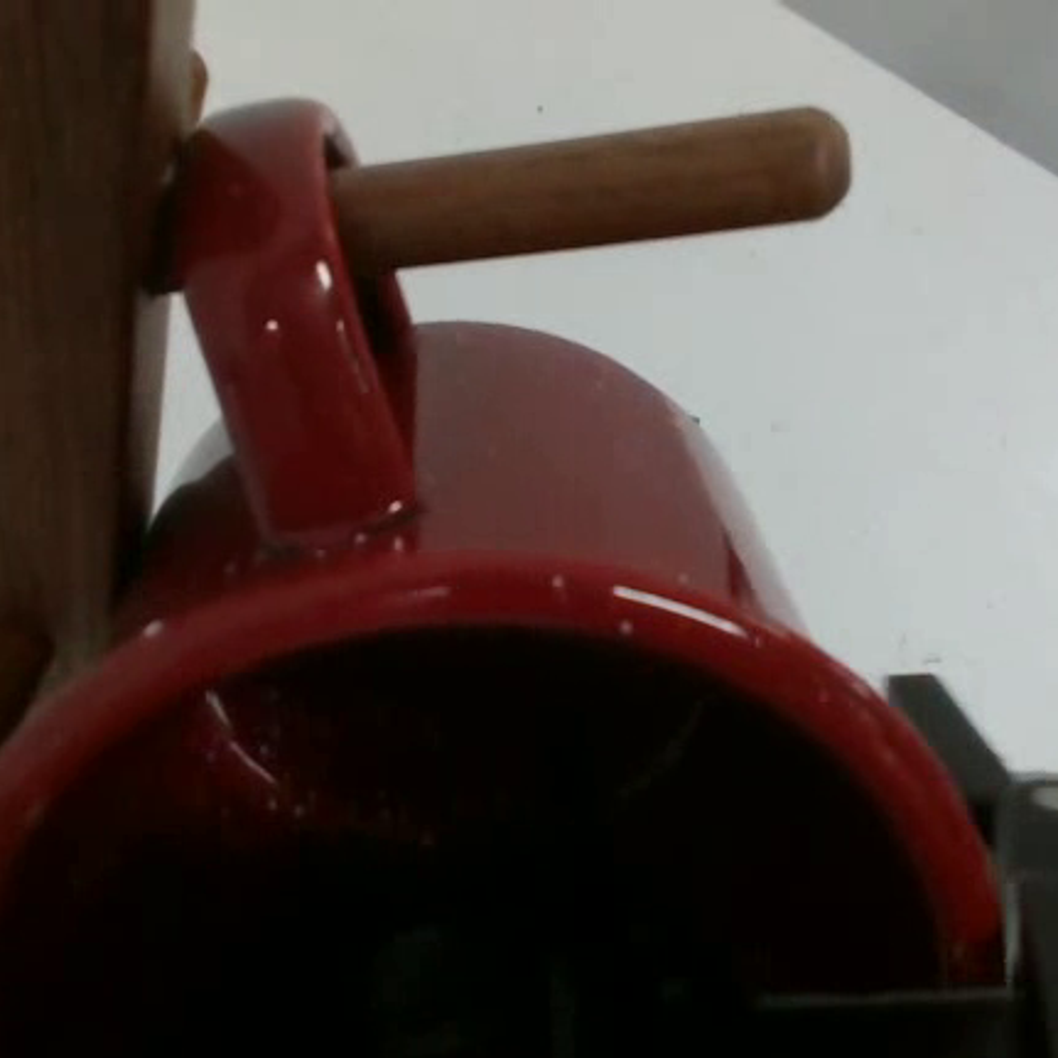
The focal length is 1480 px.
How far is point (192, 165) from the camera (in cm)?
13.4
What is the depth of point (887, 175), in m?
0.556
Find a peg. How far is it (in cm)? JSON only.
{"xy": [619, 180], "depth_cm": 12.2}
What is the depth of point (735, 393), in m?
0.488
